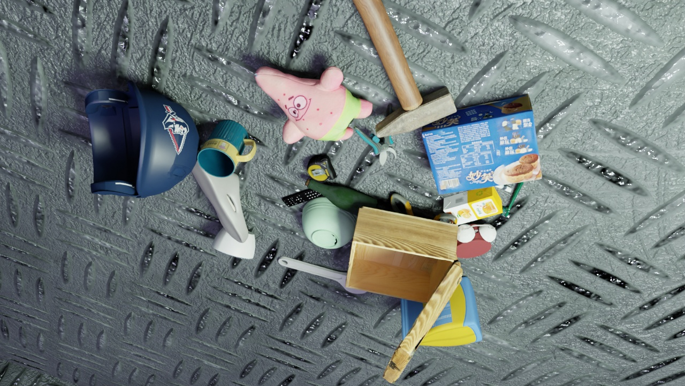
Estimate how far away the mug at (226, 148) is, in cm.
107.9
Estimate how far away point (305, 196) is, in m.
1.21
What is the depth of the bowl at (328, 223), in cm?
123.2
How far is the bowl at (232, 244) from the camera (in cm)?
131.5
